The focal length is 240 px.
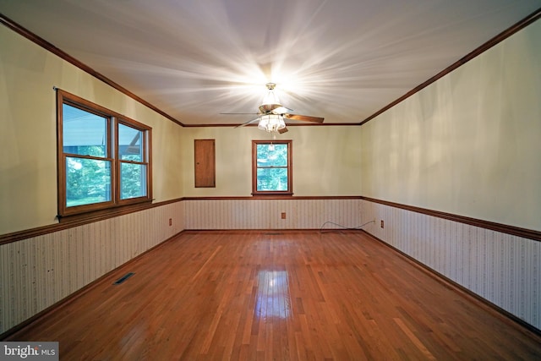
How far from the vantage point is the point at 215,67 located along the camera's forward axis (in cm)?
265

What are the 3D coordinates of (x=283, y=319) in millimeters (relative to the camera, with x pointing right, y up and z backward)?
(116, -1240, -2105)

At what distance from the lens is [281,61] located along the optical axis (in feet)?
8.36

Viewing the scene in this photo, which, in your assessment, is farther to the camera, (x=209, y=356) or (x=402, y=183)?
(x=402, y=183)

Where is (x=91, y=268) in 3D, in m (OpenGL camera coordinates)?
(-2.08, -1.02, -2.76)

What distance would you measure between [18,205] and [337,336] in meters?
2.86

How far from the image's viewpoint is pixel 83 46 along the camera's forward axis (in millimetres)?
2266

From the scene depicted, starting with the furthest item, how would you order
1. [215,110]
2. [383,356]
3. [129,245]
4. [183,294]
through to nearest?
1. [215,110]
2. [129,245]
3. [183,294]
4. [383,356]

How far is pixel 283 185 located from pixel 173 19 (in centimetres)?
408

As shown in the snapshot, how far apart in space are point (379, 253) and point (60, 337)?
13.2ft

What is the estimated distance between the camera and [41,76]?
2.19 metres

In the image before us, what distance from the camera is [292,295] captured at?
2.54 meters

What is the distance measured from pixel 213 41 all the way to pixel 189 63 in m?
0.55

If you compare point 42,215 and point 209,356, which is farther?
point 42,215

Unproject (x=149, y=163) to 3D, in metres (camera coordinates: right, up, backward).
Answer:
(-2.10, 0.29, -4.10)

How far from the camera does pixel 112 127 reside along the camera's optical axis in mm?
3197

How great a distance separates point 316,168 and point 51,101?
4.56m

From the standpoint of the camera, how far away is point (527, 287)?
6.40ft

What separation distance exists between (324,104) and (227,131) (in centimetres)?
239

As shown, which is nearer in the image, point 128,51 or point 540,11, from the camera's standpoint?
point 540,11

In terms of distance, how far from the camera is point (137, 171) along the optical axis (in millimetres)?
3896

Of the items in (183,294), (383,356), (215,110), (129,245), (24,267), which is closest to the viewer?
(383,356)

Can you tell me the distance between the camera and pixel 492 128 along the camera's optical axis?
2234 millimetres
